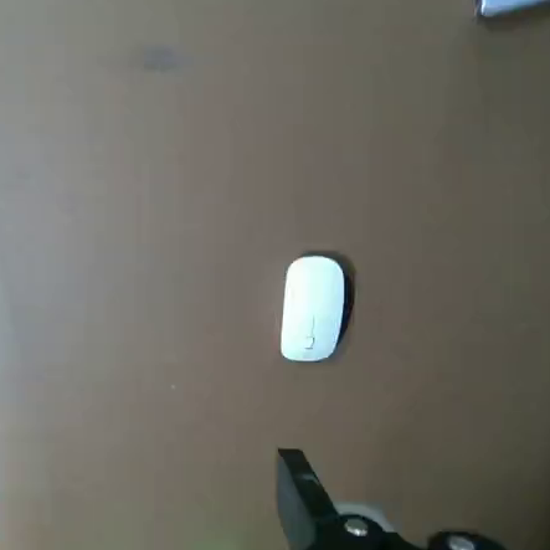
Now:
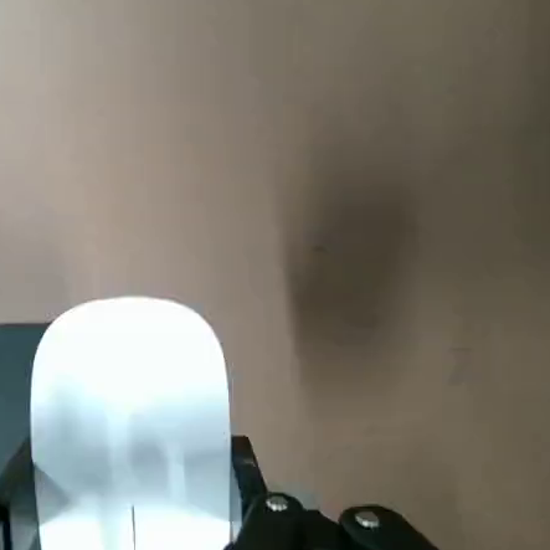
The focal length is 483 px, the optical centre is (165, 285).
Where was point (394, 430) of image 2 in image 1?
[61, 243]
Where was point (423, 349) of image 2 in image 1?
[75, 199]
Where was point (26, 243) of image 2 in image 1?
out of view
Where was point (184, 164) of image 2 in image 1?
out of view
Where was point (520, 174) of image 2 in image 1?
[123, 102]
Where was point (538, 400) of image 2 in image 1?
[131, 228]
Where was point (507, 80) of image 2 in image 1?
[116, 45]
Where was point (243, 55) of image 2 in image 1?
out of view
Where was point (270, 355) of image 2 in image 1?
out of view
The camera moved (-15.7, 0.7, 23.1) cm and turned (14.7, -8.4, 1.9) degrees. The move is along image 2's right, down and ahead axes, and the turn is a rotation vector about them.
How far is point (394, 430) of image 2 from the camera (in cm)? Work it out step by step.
Match in image 1: (61, 243)
Lens distortion: small
Without the rotation = (61, 243) rotated by (-14.7, 8.4, -1.9) degrees = (134, 370)
Parallax in x = 134 - 394 = -260 px
Pixels from centre = 134 - 165 = -31 px
Depth = (focal length × move right - pixels from centre × move ahead) / parallax = (483 × (-15.7) - (-31) × 23.1) / (-260) = (-7583.1 - (-716.1)) / (-260) = -6867 / (-260) = 26.4 cm
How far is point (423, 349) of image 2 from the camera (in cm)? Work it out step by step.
Match in image 1: (75, 199)
Lens distortion: small
Without the rotation = (75, 199) rotated by (-14.7, 8.4, -1.9) degrees = (147, 326)
Parallax in x = 147 - 423 = -276 px
Pixels from centre = 147 - 165 = -18 px
Depth = (focal length × move right - pixels from centre × move ahead) / parallax = (483 × (-15.7) - (-18) × 23.1) / (-276) = (-7583.1 - (-415.8)) / (-276) = -7167.3 / (-276) = 26.0 cm
